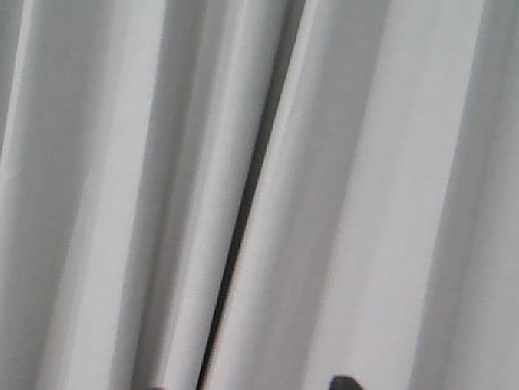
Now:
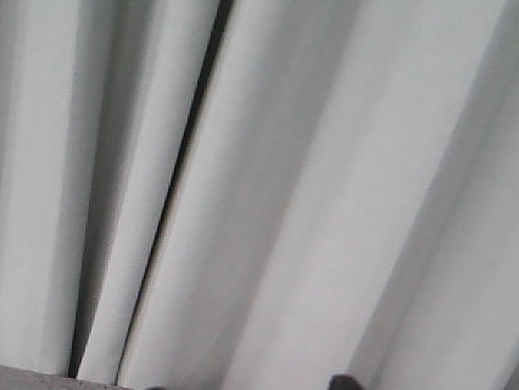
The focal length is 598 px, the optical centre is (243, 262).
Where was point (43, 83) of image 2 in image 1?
[94, 324]
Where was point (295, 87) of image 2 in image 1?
[290, 311]
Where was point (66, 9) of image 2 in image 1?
[115, 270]
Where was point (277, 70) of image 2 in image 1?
[274, 299]
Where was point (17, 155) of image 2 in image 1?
[70, 384]
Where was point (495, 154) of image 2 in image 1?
[462, 351]
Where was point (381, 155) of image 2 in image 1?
[367, 358]
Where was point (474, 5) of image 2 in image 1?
[414, 241]
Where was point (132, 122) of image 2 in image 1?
[163, 349]
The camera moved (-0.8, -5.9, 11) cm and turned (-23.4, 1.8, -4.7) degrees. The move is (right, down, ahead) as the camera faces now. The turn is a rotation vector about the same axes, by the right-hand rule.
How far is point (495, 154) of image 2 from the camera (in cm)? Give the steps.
Same point in image 1: (462, 351)
Lens distortion: small
With the camera's turn undone = (462, 351) rotated by (23.4, -1.8, 4.7) degrees = (446, 121)
Shift in x = 446 − 495 = -49 px
Pixels from centre = 446 − 243 = 203 px
Depth = (focal length × move right − pixels from centre × move ahead) / shift = (598 × (-0.8) − 203 × 11) / (-49) = (-478.4 − 2233) / (-49) = -2711.4 / (-49) = 55.3 cm
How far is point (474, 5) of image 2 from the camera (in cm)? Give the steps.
Same point in image 1: (414, 241)
Lens distortion: small
With the camera's turn undone = (414, 241) rotated by (23.4, -1.8, 4.7) degrees = (422, -5)
Shift in x = 422 − 474 = -52 px
Pixels from centre = 422 − 243 = 179 px
Depth = (focal length × move right − pixels from centre × move ahead) / shift = (598 × (-0.8) − 179 × 11) / (-52) = (-478.4 − 1969) / (-52) = -2447.4 / (-52) = 47.1 cm
